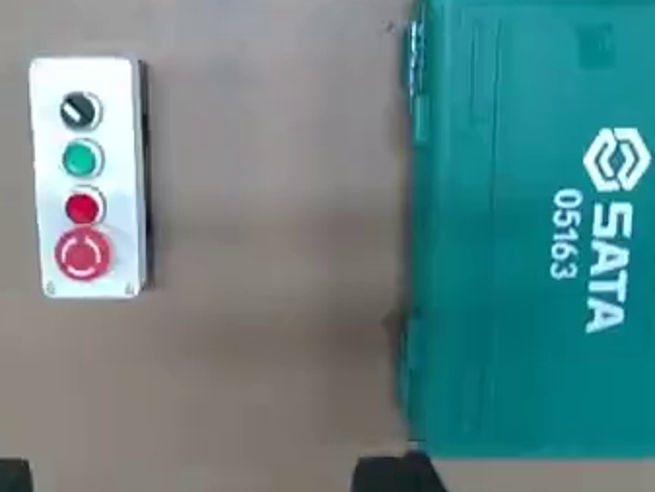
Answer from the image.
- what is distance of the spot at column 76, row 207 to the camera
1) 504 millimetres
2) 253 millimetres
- 1
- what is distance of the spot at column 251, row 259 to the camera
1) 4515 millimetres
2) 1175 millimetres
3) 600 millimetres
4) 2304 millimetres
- 3
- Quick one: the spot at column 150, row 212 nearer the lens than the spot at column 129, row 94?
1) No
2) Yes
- 1
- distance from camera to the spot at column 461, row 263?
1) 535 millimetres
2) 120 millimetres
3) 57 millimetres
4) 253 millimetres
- 1
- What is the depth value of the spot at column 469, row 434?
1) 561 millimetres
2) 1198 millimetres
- 1
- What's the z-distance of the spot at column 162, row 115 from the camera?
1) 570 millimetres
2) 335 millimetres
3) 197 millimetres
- 1
